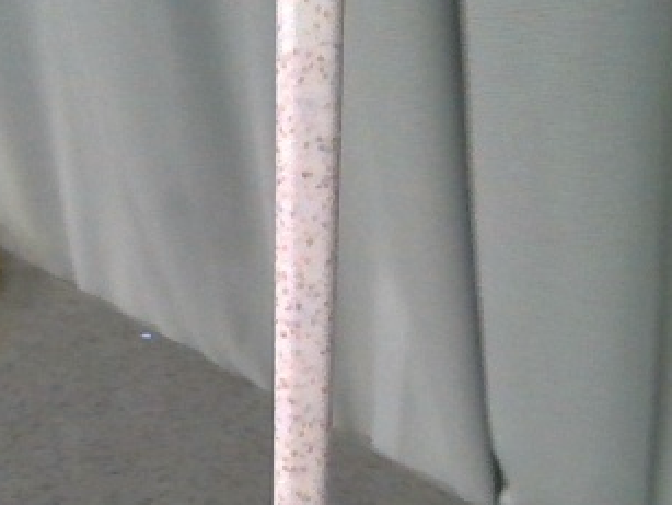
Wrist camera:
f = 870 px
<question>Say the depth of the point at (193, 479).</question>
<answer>approx. 51.9 centimetres</answer>
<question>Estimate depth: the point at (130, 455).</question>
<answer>approx. 54.1 centimetres</answer>
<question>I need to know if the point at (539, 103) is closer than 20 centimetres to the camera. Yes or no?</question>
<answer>no</answer>
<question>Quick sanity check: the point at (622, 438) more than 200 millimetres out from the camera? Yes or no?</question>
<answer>yes</answer>
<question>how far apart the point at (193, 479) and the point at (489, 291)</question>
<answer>approx. 23.6 centimetres</answer>
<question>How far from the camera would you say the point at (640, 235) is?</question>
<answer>approx. 35.1 centimetres</answer>
